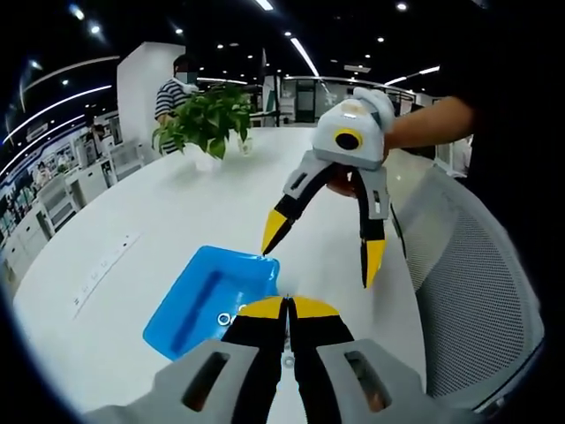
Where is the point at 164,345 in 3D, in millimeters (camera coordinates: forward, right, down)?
(144, -146, 159)

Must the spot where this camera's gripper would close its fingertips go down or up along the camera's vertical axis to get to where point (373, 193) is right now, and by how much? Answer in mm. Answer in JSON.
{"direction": "up", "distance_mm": 79}

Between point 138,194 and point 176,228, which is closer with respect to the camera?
point 176,228

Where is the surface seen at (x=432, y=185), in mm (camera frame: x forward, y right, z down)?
(309, 312, -58)

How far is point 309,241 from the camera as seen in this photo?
1.127 feet

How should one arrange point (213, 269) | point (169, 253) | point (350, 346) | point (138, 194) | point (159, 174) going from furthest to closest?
point (159, 174) > point (138, 194) > point (169, 253) > point (213, 269) > point (350, 346)

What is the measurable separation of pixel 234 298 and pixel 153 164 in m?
1.03

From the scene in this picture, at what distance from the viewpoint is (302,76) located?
16.650 feet

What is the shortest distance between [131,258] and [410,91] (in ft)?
23.31

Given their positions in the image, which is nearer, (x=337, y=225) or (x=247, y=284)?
(x=247, y=284)

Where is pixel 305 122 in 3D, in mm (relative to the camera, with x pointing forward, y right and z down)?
(5792, 618, -3063)

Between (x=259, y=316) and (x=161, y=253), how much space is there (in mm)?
325

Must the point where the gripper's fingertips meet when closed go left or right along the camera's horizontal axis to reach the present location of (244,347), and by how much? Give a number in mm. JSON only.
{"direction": "left", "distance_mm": 19}

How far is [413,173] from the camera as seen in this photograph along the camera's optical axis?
2.96 meters

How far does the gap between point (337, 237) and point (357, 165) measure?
19.0 cm

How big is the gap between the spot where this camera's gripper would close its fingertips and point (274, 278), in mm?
108

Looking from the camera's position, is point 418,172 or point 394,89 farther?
point 394,89

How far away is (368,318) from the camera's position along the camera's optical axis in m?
0.20

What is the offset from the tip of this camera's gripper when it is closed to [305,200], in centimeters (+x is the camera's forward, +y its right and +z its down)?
(9.4, 1.8, -7.2)

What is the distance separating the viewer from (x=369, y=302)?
0.743 feet

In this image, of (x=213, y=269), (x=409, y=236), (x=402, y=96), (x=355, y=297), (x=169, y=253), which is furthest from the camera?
(x=402, y=96)

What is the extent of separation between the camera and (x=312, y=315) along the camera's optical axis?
8.1cm

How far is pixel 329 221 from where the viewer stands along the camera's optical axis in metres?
0.40

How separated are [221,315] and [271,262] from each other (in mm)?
102

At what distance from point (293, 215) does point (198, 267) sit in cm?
15.7

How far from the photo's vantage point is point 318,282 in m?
0.27

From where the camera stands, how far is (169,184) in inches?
23.41
